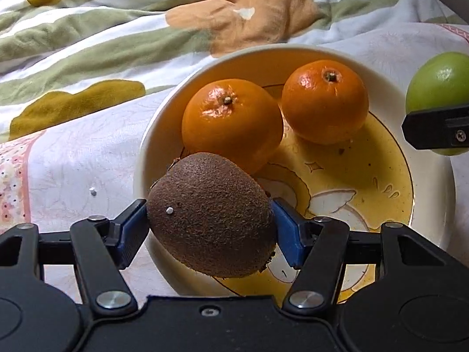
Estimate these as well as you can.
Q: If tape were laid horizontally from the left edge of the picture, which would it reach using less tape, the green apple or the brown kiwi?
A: the brown kiwi
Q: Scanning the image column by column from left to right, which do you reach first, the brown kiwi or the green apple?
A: the brown kiwi
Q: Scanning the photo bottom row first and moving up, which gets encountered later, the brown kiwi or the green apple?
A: the green apple
